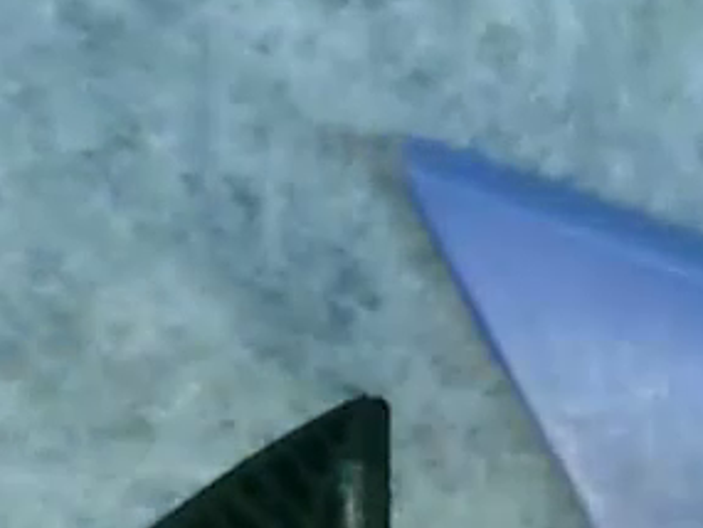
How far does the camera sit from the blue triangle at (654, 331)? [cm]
Depth: 10.7 centimeters.
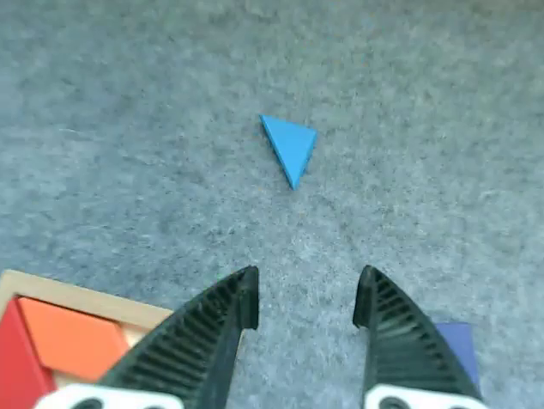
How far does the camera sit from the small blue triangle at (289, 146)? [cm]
Depth: 20.9 centimeters.
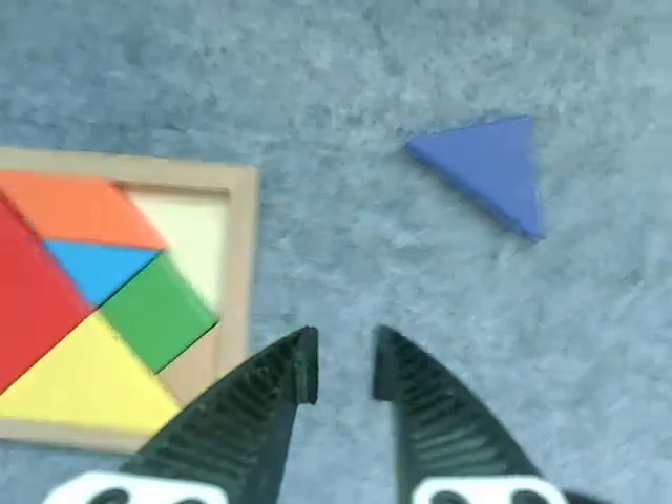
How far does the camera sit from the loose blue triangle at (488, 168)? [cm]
Depth: 18.3 centimeters.
